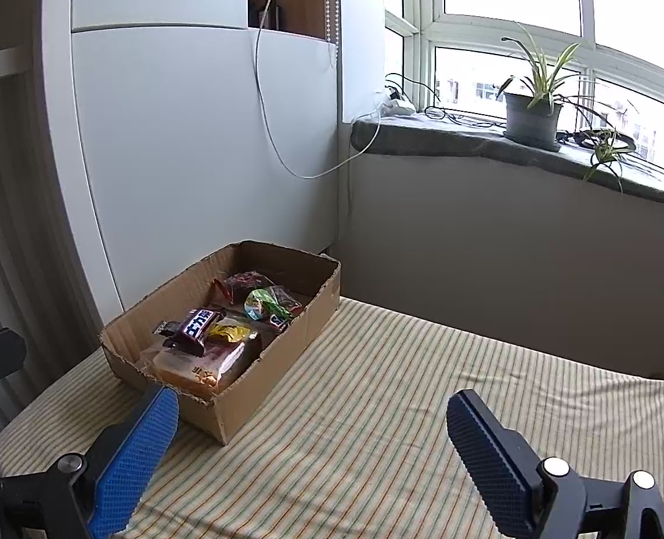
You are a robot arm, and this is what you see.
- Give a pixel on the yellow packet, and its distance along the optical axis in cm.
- [230, 338], 33.3 centimeters
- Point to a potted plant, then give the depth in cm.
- [534, 112], 64.7 centimeters
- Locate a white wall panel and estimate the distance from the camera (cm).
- [169, 158], 43.8 centimeters
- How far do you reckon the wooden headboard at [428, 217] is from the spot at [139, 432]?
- I don't see any wooden headboard in this image.
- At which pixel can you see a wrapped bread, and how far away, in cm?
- [206, 370], 29.8 centimeters
